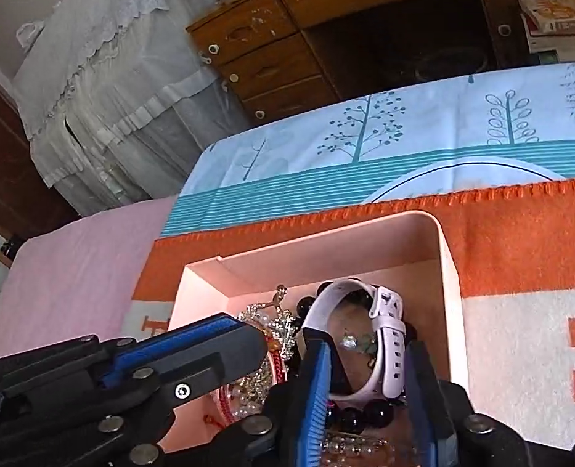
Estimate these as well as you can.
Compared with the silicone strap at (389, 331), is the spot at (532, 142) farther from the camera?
yes

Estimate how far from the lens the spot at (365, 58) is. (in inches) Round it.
Its depth is about 46 inches.

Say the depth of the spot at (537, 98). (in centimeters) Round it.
Roughly 24 centimeters from the viewpoint.

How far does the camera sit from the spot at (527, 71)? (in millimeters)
About 267 millimeters from the camera.

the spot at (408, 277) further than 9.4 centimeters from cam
yes

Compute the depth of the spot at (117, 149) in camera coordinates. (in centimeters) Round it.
It's about 148 centimeters away.

